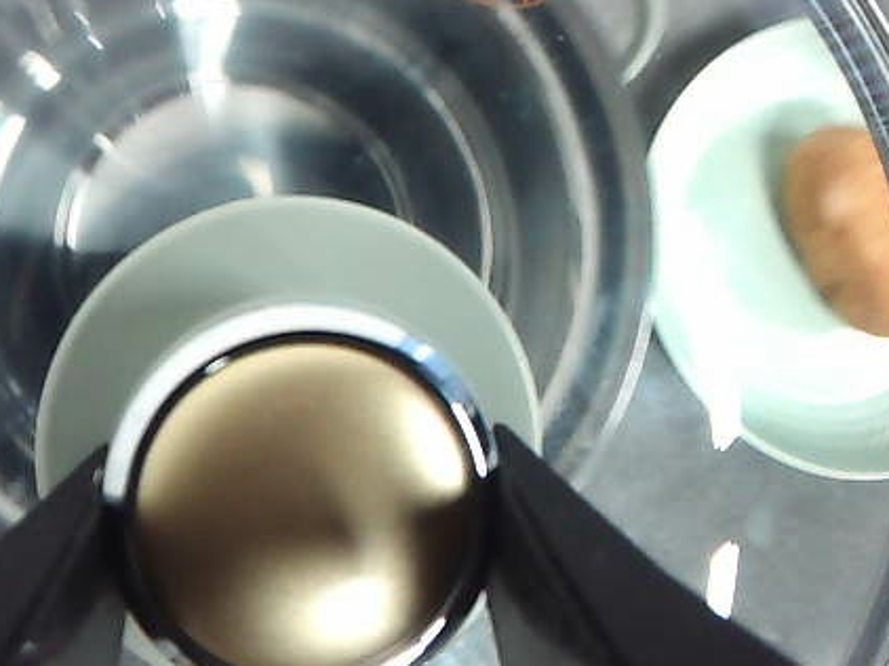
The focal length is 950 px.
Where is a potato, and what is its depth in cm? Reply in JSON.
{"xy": [843, 226], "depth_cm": 39.6}
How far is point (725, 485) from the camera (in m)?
0.422
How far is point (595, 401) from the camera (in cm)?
28.9
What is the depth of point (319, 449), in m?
0.104
